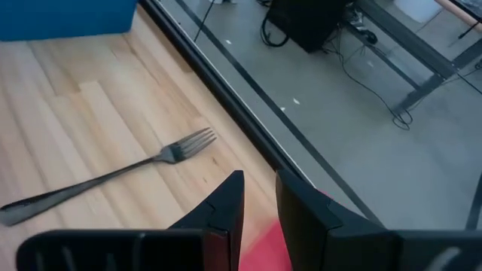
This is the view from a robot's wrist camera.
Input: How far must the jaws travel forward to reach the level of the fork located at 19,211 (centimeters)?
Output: approx. 7.3 centimeters
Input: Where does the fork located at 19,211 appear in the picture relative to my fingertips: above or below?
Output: below
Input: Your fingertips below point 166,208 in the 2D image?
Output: no
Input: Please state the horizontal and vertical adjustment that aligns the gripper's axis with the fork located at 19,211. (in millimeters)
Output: left 197 millimeters / down 74 millimeters
